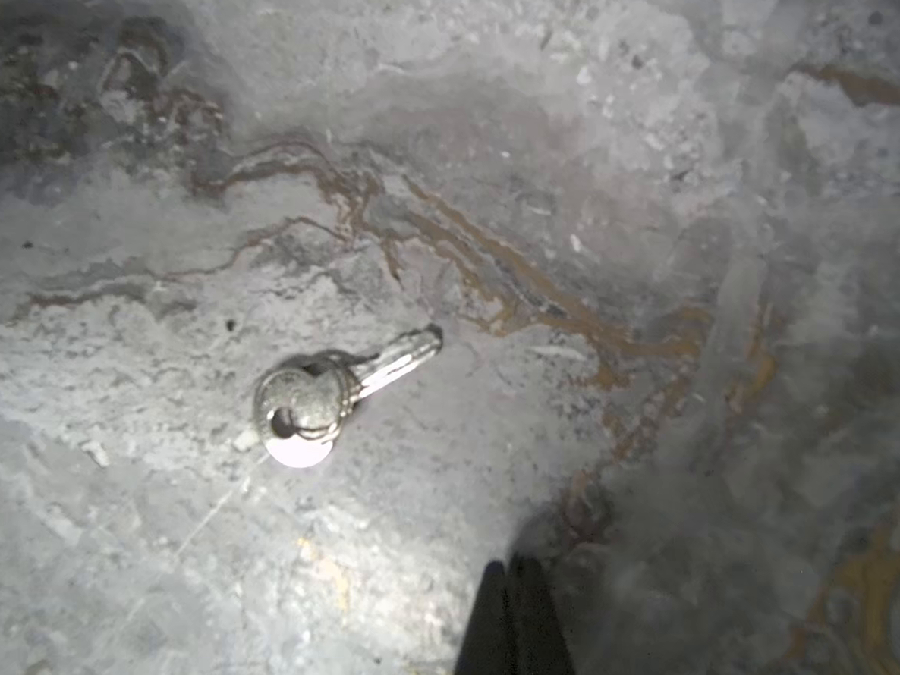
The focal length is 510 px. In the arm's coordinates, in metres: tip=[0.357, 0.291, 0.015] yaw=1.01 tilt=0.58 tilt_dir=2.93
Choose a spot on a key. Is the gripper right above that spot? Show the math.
Key: at (307, 393)
Going straight down, the gripper lands at: (511, 577)
Gap right in the image ≈ -0.045 m
Gap up in the image ≈ 0.033 m
Image right, in the arm's axes = (cos(yaw), sin(yaw)) = (cos(1.01), sin(1.01)) = (0.532, 0.847)
Image up, in the arm's axes = (-sin(yaw), cos(yaw)) = (-0.847, 0.532)
Move = gap right · image right + gap up · image up = -0.045 · (0.532, 0.847) + 0.033 · (-0.847, 0.532) = (-0.052, -0.021) m
Target = tip + move = (0.357, 0.291) + (-0.052, -0.021) = (0.305, 0.270) m
Length of the move = √((-0.052)² + (-0.021)²) = 0.056 m
Lined up (within 0.02 m)? 0.056 ≥ 0.02, so no
